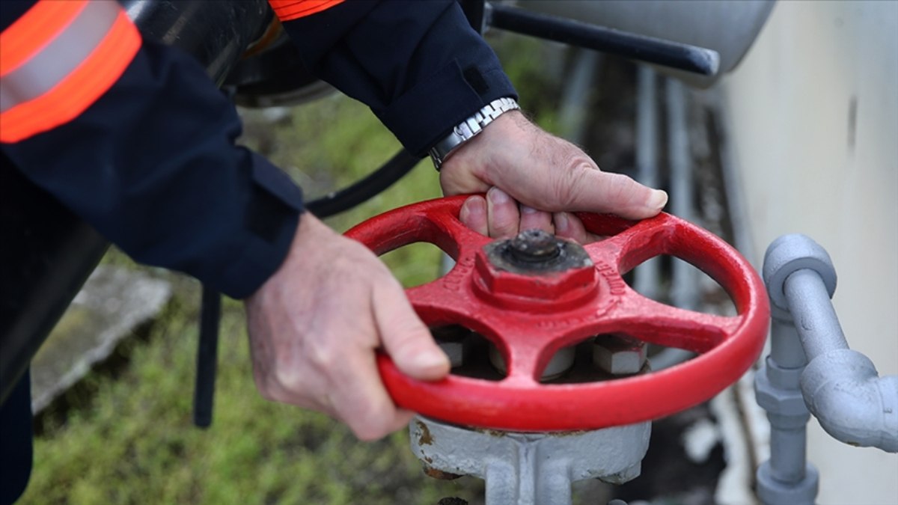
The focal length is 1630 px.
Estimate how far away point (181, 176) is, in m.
0.89
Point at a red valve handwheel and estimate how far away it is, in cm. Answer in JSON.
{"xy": [572, 322], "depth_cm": 92.9}
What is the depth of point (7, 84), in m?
0.89
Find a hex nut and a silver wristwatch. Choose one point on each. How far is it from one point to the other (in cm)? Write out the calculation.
Hex nut: pixel (619, 354), depth ≈ 98.0 cm
Silver wristwatch: pixel (470, 129), depth ≈ 109.9 cm
Gap across the image ≈ 16.9 cm
Depth gap = 109.9 − 98.0 = 11.9 cm
Straight-line distance = √(gap across the image² + depth gap²) = √(16.9² + 11.9²) = 20.7 cm
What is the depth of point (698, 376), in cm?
87.1
